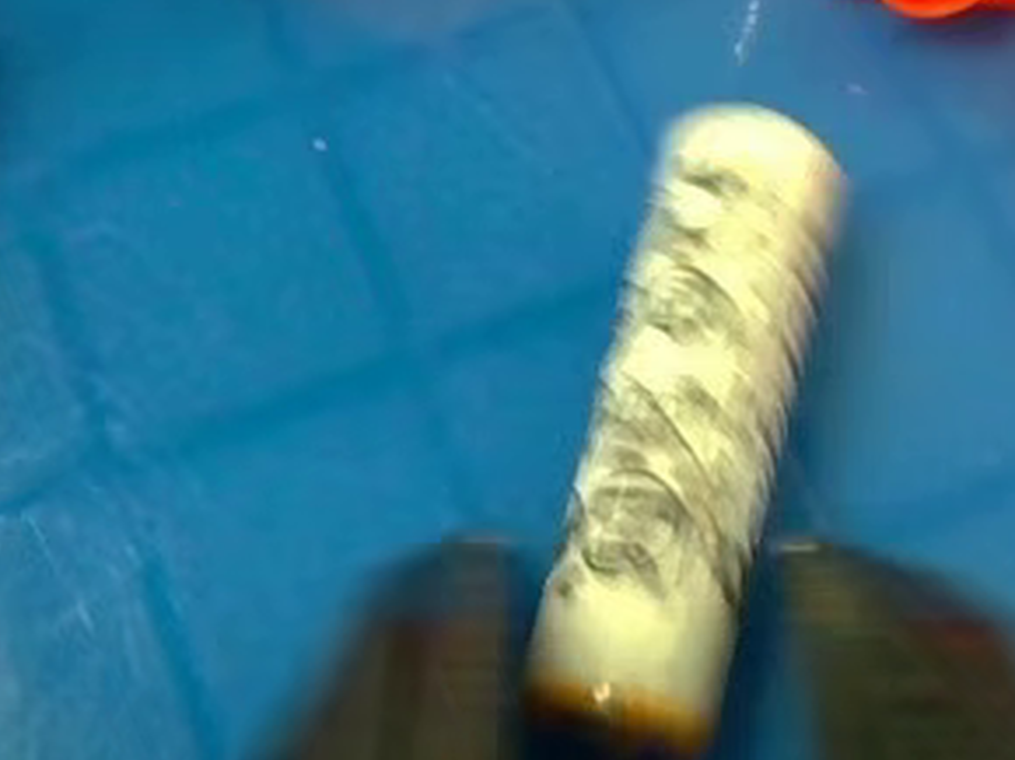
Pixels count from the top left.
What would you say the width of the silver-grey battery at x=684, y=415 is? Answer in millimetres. It's about 14 mm across.
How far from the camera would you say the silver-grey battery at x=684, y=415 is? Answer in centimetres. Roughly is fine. Looks like 10 cm.
